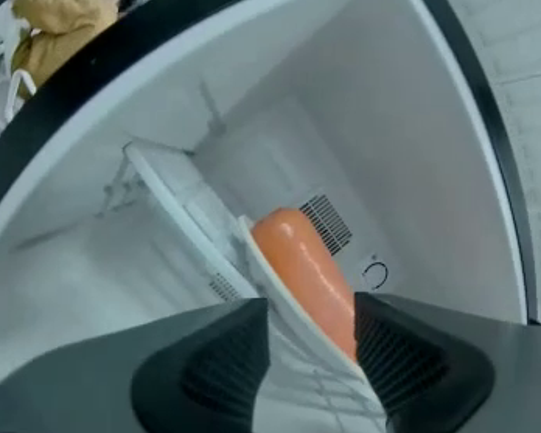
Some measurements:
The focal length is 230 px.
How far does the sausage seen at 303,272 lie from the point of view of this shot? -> 0.155 m
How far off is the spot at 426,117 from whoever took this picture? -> 0.116 m
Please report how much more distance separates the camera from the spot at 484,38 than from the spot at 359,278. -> 0.555 m
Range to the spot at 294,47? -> 0.115 m
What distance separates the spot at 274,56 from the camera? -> 0.115 m
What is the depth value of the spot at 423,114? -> 0.116 m
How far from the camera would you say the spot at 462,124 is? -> 0.098 m
